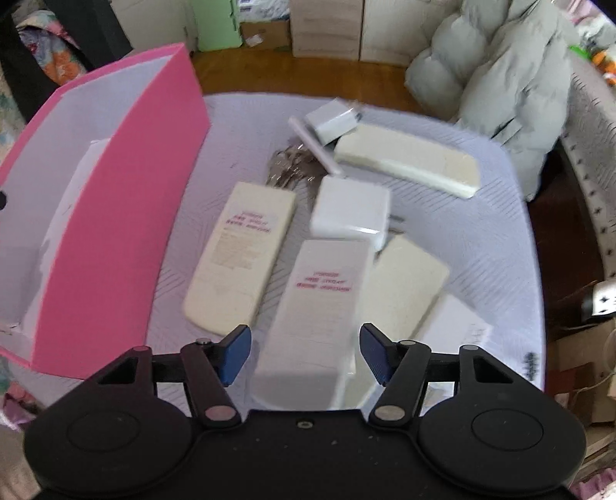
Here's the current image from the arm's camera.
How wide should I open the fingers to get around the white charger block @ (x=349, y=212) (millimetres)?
I'd put it at 55 mm.
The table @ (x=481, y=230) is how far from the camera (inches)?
Roughly 8.9 in.
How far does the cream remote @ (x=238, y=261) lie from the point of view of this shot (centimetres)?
I'd say 20.7 cm.
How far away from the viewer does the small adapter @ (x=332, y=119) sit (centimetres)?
Estimated at 23.4 cm.
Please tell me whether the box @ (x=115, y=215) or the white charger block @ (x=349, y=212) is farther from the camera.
The white charger block, it's more distant.
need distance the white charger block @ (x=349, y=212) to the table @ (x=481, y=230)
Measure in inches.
approx 5.2 in
